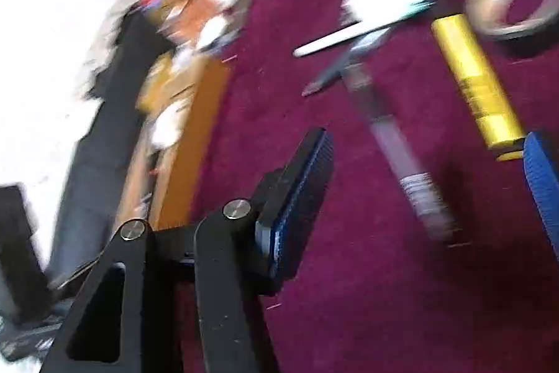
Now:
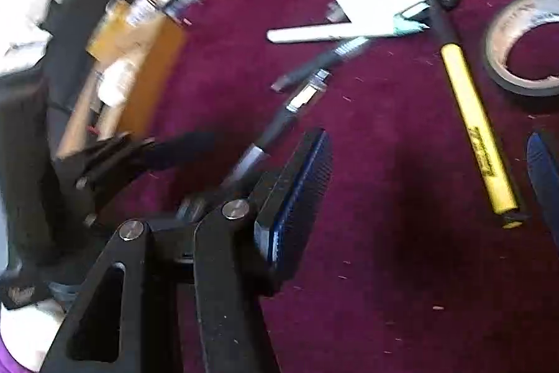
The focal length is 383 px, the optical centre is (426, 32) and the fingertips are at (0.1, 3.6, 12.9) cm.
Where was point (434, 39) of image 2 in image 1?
[436, 16]
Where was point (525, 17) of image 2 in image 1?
out of view
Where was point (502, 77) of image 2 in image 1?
[495, 30]
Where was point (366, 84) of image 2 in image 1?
[383, 69]
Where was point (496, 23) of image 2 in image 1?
out of view
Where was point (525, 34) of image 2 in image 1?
out of view
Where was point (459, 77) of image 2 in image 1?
[458, 39]
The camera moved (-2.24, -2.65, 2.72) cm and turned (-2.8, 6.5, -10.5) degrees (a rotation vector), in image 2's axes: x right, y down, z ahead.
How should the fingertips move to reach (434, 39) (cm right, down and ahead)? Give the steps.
In image 1: (436, 16)
Lens distortion: small
Without the rotation = (436, 16) rotated by (2.8, -6.5, 10.5) degrees = (397, -5)
Disparity in y = -5 − 39 = -44 px
Pixels from centre = -5 − 32 = -37 px
Depth = (focal length × move down − pixels from centre × move ahead) / disparity = (383 × (-2.65) − (-37) × 2.72) / (-44) = (-1014.95 − (-100.64)) / (-44) = -914.31 / (-44) = 20.8 cm
Right of the camera = (x − centre x) × depth / focal length = (434 − 426) × 20.8 / 383 = 0.4 cm
Down from the camera = (y − centre y) × depth / focal length = (39 − 32) × 20.8 / 383 = 0.4 cm
From the fingertips = (right, down, depth) − fingertips = (0.4, 0.4, 20.8) − (0.1, 3.6, 12.9) = (0.3, -3.2, 7.9) cm
Between the fingers? no
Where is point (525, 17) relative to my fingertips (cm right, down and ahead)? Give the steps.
In image 1: out of view, so can't triangulate
Depth ≈ 18.5 cm
Right of the camera = (x − centre x) × depth / focal length = (525 − 426) × 18.5 / 383 = 4.8 cm
Down from the camera = (y − centre y) × depth / focal length = (17 − 32) × 18.5 / 383 = -0.7 cm
From the fingertips = (right, down, depth) − fingertips = (4.8, -0.7, 18.5) − (0.1, 3.6, 12.9) = (4.7, -4.3, 5.6) cm
Between the fingers? no
